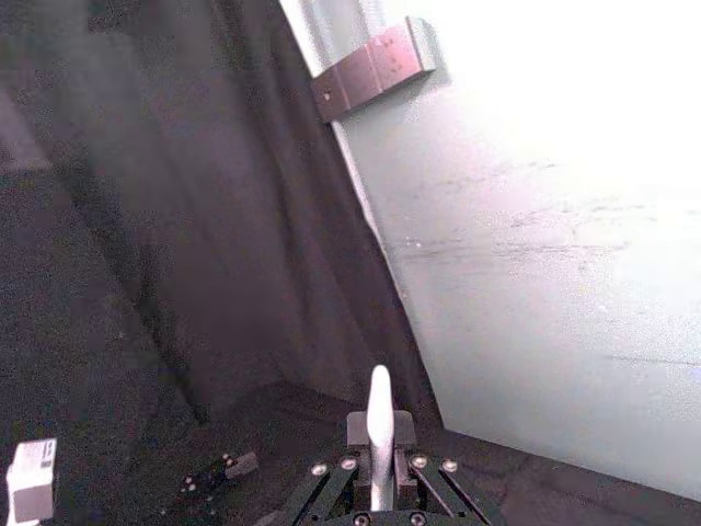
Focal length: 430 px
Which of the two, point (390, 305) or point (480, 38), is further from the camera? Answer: Point (390, 305)
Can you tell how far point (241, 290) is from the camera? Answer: 87.7 cm
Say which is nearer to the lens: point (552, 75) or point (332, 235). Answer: Point (552, 75)
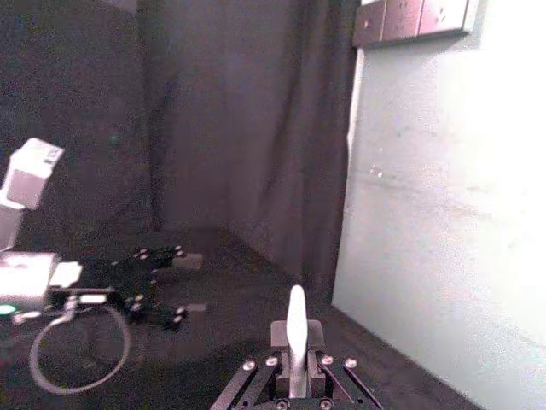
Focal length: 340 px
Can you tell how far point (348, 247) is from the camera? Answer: 92.0 cm
